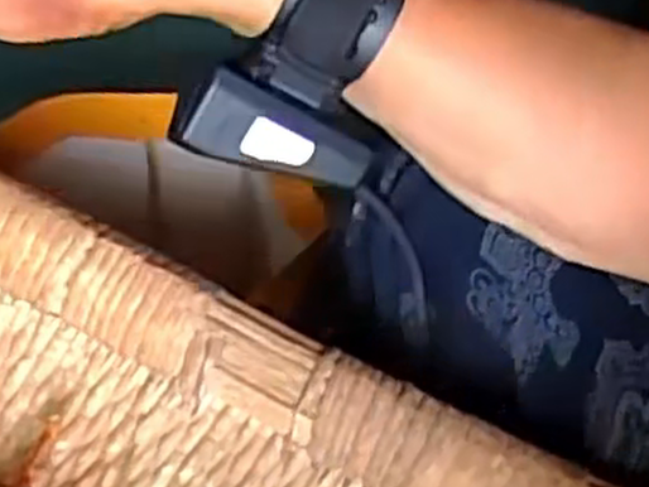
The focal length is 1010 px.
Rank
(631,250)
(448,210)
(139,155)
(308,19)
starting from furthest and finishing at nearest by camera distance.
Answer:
(139,155), (448,210), (631,250), (308,19)

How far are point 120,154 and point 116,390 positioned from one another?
35.0cm

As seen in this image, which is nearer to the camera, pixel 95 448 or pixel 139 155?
pixel 95 448

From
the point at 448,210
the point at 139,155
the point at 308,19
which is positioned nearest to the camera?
the point at 308,19

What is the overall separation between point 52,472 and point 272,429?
0.291ft

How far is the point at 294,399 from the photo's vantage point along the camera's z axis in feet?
1.233

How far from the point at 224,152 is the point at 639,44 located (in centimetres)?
15.0

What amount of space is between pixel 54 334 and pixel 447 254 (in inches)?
6.34

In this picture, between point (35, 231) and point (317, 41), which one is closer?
point (317, 41)

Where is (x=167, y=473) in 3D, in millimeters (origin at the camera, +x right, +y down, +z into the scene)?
(-61, 89, 388)

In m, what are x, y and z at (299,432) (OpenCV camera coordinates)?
(-0.009, 0.071, 0.377)

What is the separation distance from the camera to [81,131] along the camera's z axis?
705 millimetres

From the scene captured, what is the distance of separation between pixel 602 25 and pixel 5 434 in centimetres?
27.4

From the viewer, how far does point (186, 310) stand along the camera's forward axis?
0.383 meters

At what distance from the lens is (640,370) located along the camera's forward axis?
0.387m

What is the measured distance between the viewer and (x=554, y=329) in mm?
392

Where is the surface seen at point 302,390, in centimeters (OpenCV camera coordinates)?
(-0.8, 5.5, 37.6)

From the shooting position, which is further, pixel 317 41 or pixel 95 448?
pixel 95 448

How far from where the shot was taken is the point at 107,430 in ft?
1.292

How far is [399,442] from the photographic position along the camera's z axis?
1.215 feet

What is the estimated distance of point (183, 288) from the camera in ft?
1.265

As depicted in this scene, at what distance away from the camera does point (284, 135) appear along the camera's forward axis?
14.25 inches

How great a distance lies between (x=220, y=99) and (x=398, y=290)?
4.78 inches
